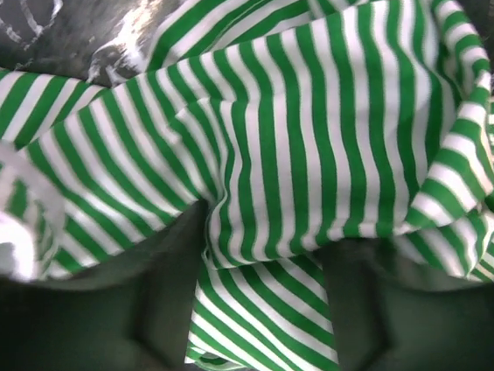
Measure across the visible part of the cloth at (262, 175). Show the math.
Physical span ≈ 16.9 cm
Edges: (48, 269), (489, 77)
Span in the image = √((489 - 48)² + (269 - 77)²) = 481 px
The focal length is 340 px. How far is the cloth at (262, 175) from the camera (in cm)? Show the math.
Distance from the camera = focal length · physical span / span in the image = 340 · 16.9 / 481 = 11.9 cm
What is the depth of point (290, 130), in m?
0.120
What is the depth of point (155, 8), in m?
0.132
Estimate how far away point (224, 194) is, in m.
0.126
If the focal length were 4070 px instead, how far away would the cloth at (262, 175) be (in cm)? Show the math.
Distance from the camera = focal length · physical span / span in the image = 4070 · 16.9 / 481 = 143.0 cm
